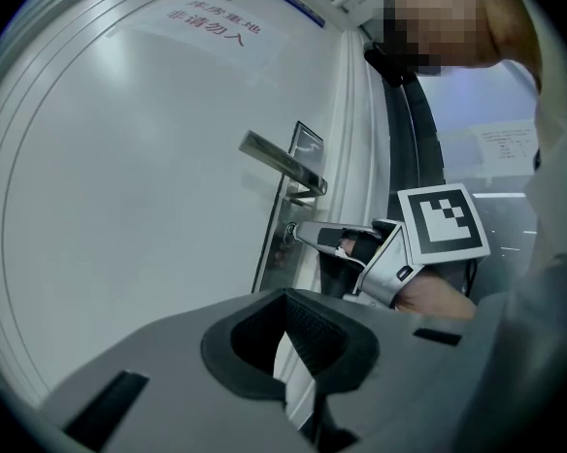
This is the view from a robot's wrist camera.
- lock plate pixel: x=284, y=227
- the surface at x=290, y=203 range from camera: 226 millimeters.
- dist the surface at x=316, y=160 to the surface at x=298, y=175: 114 millimeters.
